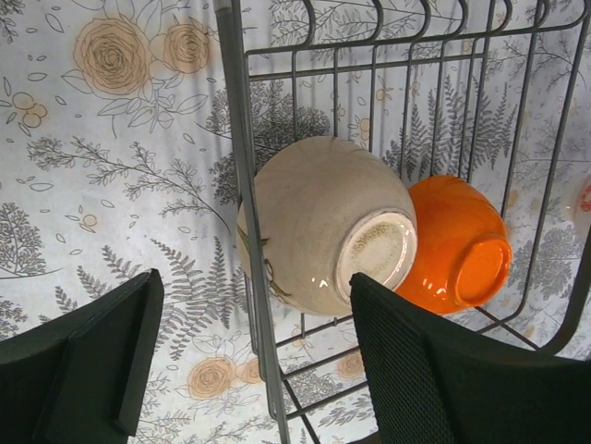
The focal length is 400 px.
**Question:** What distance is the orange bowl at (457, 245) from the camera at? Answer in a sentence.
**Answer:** Measured from the camera, the orange bowl at (457, 245) is 28.3 cm away.

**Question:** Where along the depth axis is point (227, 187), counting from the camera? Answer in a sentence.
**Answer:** Along the camera's viewing axis, point (227, 187) is 26.3 cm out.

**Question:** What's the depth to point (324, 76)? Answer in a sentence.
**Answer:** In this image, the depth of point (324, 76) is roughly 27.3 cm.

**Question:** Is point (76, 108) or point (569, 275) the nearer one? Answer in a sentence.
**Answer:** Between point (76, 108) and point (569, 275), the lens is nearest to point (76, 108).

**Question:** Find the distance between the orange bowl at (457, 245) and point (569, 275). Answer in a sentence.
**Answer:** The distance separating the orange bowl at (457, 245) and point (569, 275) is roughly 35.8 cm.

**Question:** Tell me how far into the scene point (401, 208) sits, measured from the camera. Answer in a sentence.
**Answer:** Point (401, 208) has a depth from the camera of 22.5 cm.

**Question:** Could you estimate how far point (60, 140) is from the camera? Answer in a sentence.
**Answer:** Point (60, 140) appears at a camera distance of 20.5 cm.

